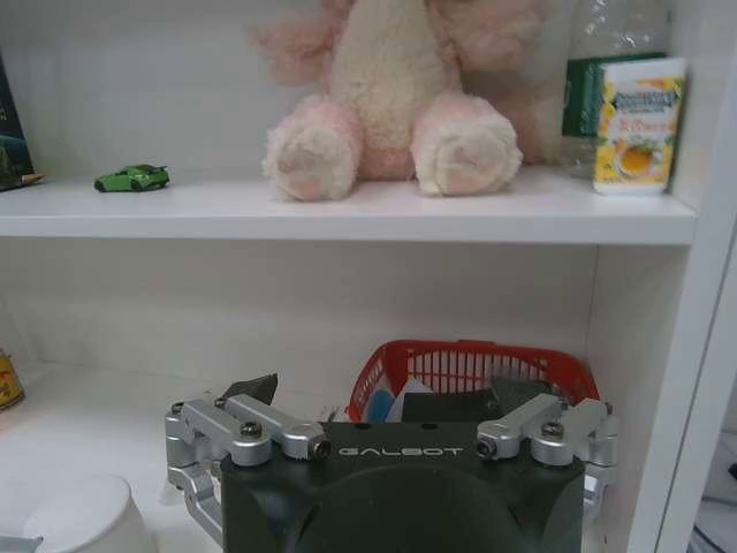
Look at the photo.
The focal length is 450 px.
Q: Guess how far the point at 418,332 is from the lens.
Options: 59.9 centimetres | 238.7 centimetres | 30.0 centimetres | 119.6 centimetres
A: 59.9 centimetres
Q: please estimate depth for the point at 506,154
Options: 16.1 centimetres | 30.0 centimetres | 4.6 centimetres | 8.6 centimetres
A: 30.0 centimetres
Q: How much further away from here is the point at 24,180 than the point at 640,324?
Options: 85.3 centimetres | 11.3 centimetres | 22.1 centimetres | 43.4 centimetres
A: 22.1 centimetres
